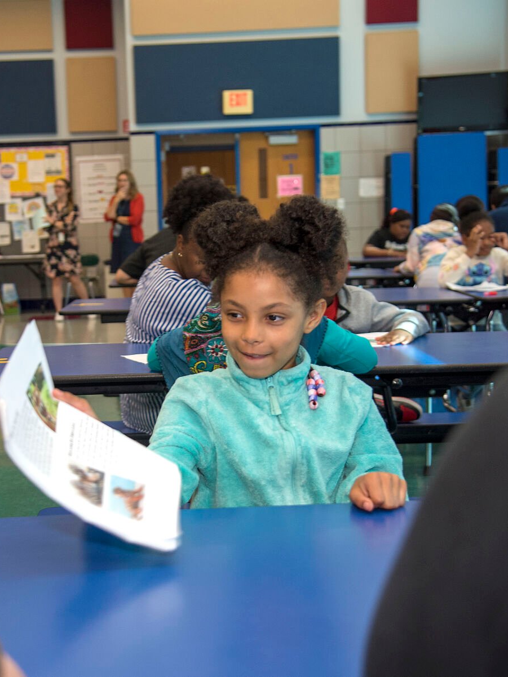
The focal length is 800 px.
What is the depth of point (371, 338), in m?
3.254
